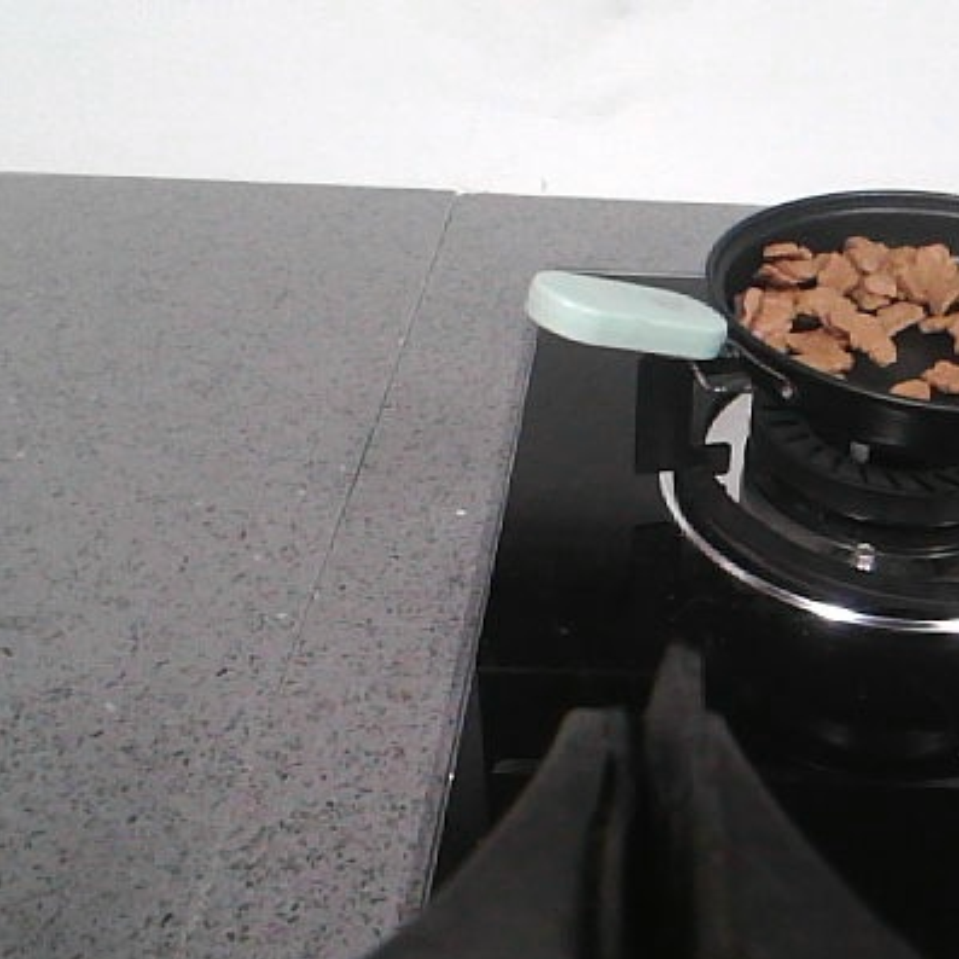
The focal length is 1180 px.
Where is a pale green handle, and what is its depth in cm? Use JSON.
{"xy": [619, 307], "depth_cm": 32.9}
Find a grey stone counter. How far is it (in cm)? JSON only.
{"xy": [126, 530], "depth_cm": 43.5}
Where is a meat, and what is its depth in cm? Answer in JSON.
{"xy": [921, 307], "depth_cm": 44.4}
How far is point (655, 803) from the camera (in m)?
0.112
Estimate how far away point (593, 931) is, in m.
0.082
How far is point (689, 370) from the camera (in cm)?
41.0
